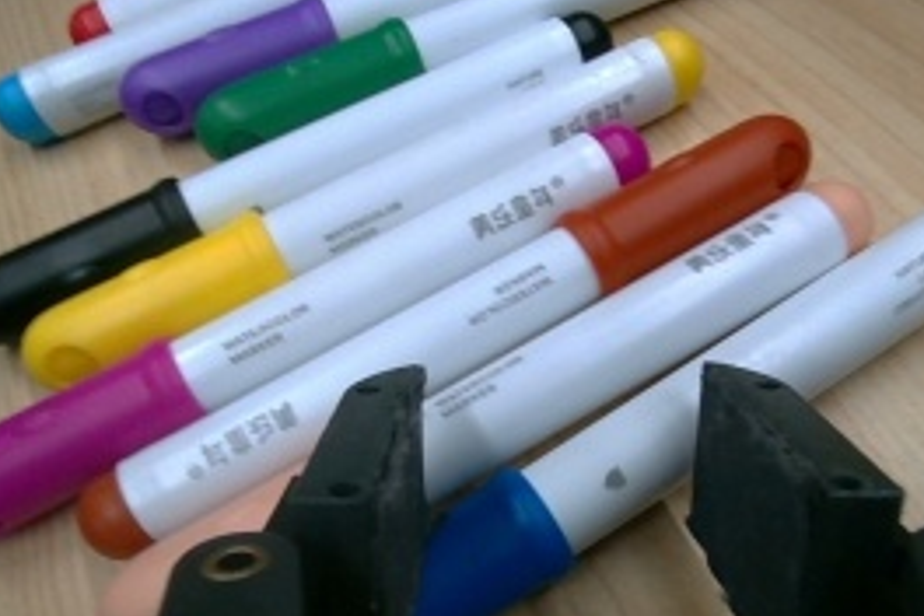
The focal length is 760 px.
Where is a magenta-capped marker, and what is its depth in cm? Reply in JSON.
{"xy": [12, 470], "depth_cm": 11.8}
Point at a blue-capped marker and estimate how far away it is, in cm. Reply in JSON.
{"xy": [512, 537], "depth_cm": 10.7}
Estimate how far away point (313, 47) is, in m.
0.158
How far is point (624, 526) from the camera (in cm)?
11.8
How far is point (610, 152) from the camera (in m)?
0.135
